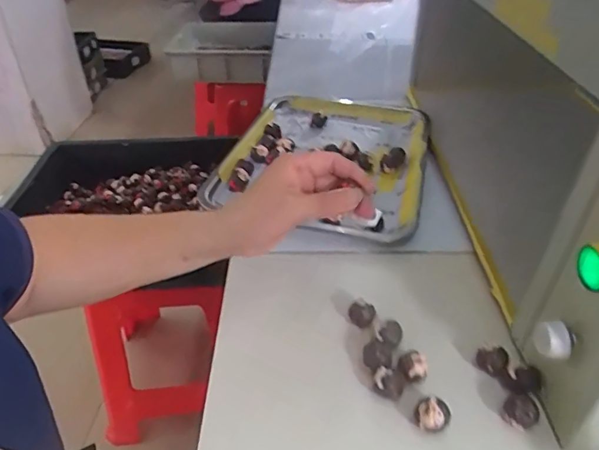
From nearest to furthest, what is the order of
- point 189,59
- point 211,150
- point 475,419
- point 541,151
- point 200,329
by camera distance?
point 475,419
point 541,151
point 211,150
point 200,329
point 189,59

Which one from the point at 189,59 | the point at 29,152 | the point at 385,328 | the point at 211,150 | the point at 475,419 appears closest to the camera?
the point at 475,419

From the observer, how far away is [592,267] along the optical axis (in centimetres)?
28.5

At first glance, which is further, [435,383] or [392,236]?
[392,236]

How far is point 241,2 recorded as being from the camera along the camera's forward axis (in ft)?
7.137

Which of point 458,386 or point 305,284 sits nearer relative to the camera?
point 458,386

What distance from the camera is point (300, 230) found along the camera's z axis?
0.524 m

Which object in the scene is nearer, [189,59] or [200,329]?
[200,329]

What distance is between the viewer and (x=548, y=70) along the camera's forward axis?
0.639 metres

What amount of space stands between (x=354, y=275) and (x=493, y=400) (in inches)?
6.95

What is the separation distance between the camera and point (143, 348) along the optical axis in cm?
142.5

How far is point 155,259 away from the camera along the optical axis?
0.386m

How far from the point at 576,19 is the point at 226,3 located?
2.005 meters

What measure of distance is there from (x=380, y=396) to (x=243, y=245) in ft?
0.532

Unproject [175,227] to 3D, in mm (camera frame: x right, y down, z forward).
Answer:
(-100, 2, 380)

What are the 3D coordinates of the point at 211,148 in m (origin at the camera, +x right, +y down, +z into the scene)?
(-0.215, -0.187, 1.145)

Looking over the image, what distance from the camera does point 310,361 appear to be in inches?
15.95

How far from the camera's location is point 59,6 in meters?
2.300

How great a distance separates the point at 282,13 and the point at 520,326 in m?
1.686

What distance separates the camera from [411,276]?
0.494 m

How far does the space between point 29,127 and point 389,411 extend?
234.7 centimetres

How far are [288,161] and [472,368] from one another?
23.5cm

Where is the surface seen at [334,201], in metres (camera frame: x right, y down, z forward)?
(0.027, -0.018, 0.364)
